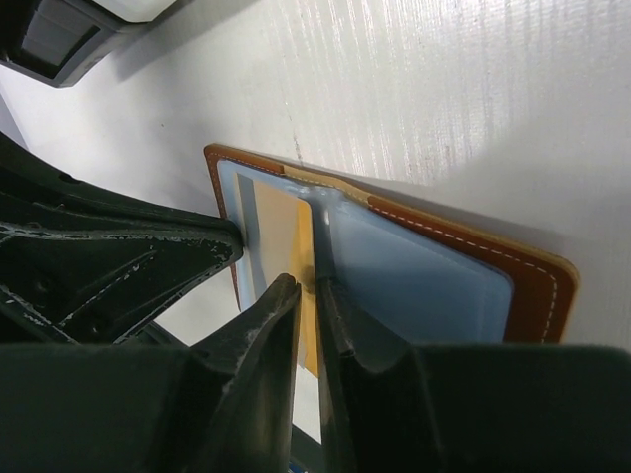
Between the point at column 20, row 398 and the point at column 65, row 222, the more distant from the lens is the point at column 65, row 222.
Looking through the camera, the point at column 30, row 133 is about 0.49 meters away.
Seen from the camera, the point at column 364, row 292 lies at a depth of 0.14 meters.
